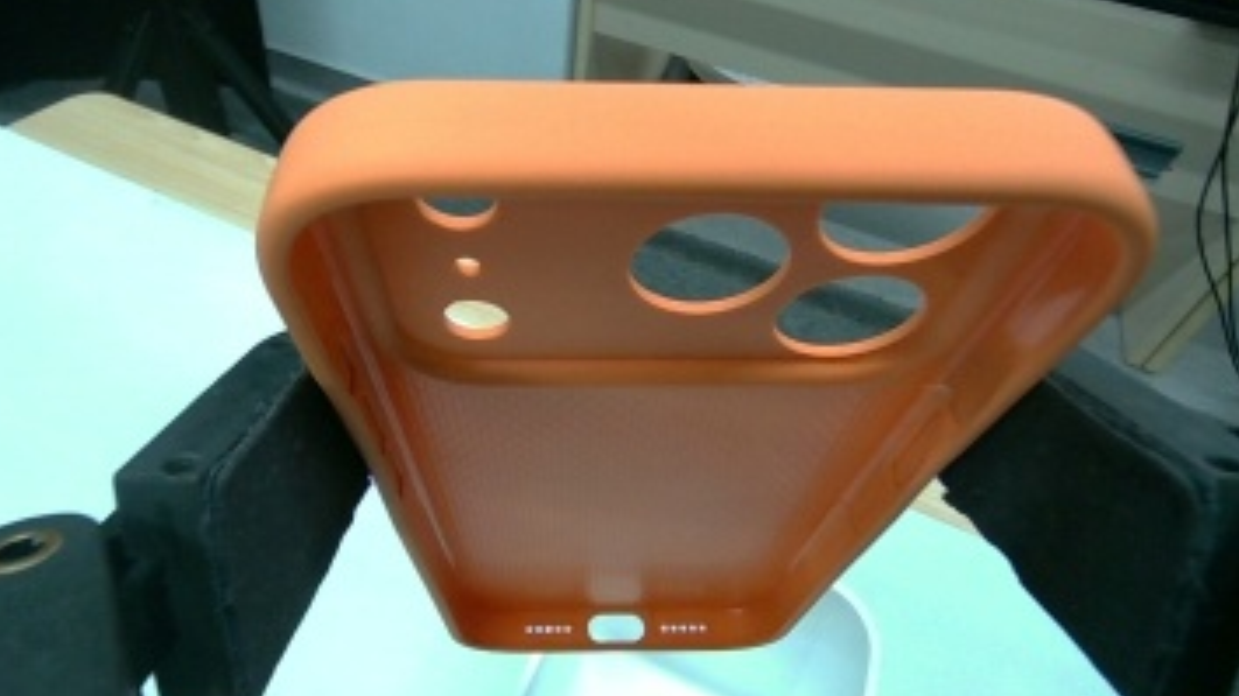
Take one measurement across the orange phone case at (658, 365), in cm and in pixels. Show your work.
Physical span ≈ 7.0 cm
Opposite edges: (309, 365), (1055, 365)
Apparent span = 1055 − 309 = 746 px
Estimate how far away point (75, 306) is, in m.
0.435
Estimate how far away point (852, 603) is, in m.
0.243
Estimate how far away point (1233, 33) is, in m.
1.046
